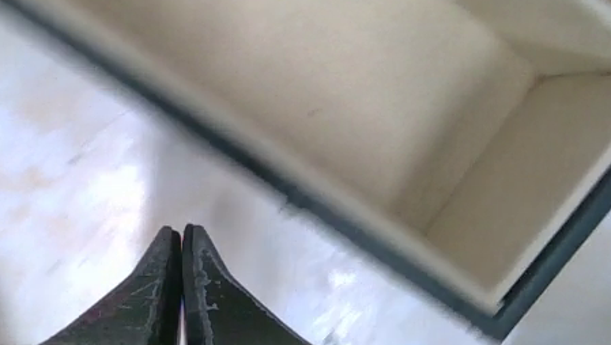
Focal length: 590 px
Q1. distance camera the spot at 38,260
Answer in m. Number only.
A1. 0.161

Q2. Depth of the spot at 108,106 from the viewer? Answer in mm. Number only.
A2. 156

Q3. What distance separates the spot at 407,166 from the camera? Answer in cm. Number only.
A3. 17.2

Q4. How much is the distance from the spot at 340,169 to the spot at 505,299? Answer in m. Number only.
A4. 0.056

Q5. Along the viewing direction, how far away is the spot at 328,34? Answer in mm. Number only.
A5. 162

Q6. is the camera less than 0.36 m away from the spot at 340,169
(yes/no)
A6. yes

